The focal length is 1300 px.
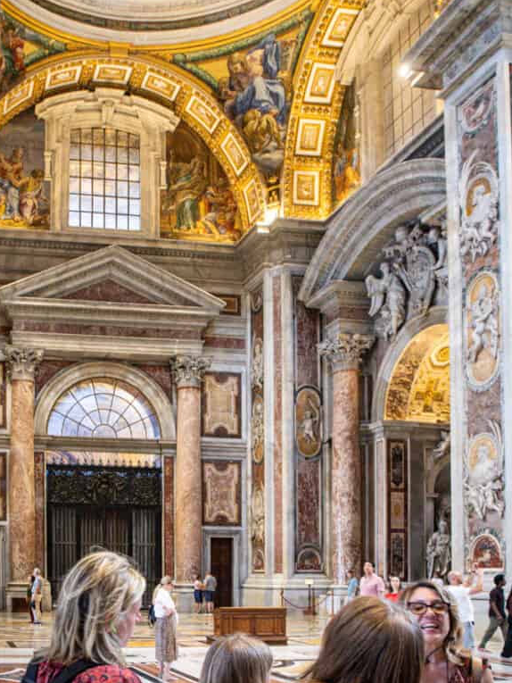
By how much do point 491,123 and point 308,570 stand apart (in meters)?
11.2

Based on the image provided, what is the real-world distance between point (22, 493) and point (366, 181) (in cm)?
905

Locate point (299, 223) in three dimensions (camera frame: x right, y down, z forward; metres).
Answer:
(0.86, -2.34, 25.67)

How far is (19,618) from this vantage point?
23.4m

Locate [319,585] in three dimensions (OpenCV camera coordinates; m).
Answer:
(1.23, 4.70, 25.11)

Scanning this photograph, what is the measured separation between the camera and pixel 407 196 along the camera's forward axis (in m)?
21.7

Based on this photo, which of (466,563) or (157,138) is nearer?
(466,563)

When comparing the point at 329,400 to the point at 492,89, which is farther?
the point at 329,400

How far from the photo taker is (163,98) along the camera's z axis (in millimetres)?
27514

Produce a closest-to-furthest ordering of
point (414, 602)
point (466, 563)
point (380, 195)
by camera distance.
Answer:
point (414, 602) → point (466, 563) → point (380, 195)

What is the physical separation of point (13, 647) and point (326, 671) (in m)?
14.0

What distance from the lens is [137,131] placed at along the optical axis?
2810 centimetres

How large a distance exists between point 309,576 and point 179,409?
449cm

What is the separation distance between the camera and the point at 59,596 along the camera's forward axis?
306 centimetres

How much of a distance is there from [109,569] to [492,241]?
47.2 ft

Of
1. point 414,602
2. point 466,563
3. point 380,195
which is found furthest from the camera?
point 380,195

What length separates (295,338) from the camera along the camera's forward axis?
25.8m

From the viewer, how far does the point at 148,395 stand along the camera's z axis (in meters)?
27.2

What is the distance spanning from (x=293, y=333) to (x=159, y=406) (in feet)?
11.3

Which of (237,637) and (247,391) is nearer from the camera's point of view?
(237,637)

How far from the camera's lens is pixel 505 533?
1600 cm

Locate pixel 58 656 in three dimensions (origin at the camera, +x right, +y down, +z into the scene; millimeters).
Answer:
(-452, 721, 2975)

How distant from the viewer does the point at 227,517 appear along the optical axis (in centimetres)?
2719
